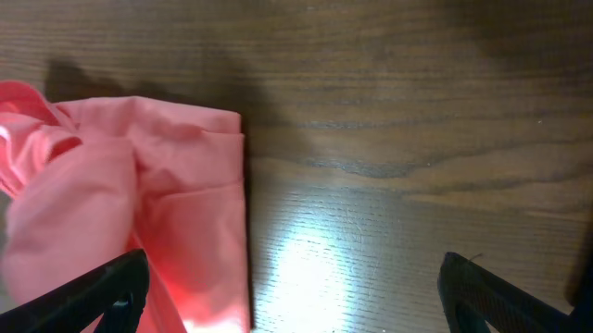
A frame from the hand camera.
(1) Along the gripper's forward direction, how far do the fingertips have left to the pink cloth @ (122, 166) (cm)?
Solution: 13.6 centimeters
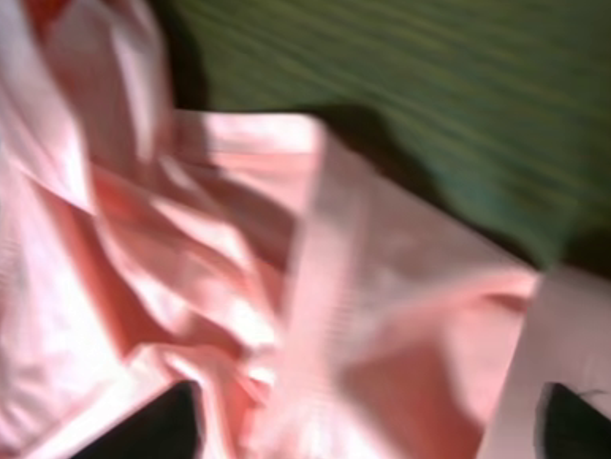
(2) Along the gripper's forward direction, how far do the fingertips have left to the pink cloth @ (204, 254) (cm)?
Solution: 9.6 centimeters
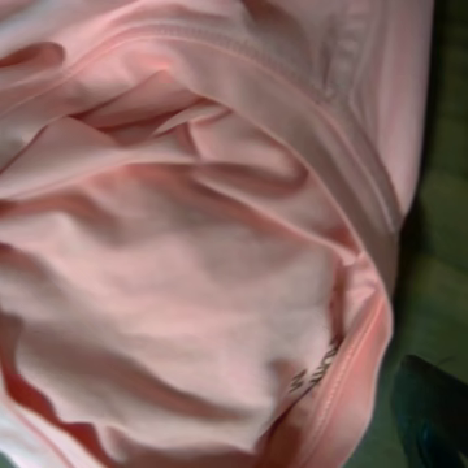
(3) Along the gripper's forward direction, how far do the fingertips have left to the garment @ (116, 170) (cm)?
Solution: 6.5 centimeters
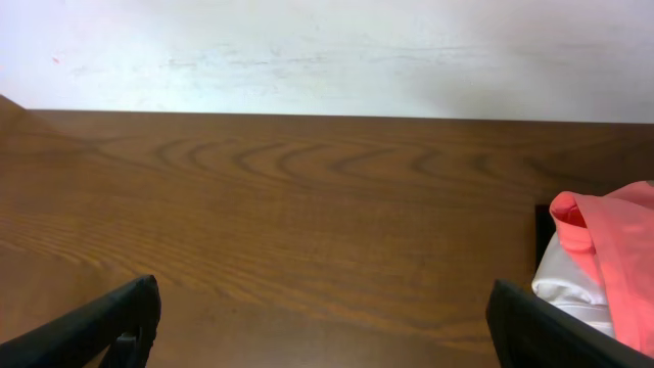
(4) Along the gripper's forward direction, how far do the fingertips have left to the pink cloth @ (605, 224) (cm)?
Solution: 19.6 centimeters
